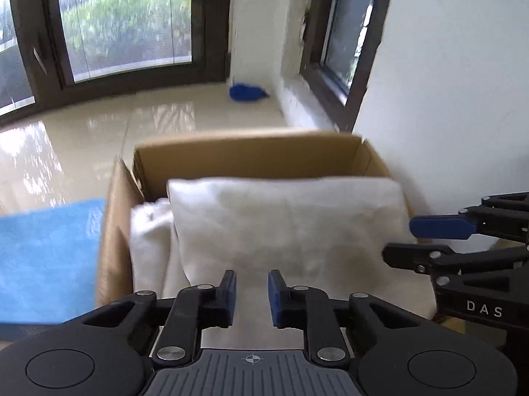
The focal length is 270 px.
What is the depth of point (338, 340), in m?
0.062
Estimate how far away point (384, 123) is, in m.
0.408
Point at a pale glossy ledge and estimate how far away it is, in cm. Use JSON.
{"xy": [74, 160], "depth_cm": 64.3}
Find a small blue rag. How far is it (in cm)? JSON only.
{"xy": [247, 92], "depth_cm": 91.0}
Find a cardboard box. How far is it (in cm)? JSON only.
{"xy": [252, 155], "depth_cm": 34.0}
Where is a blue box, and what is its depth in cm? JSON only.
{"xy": [37, 262], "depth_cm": 34.9}
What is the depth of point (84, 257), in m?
0.360
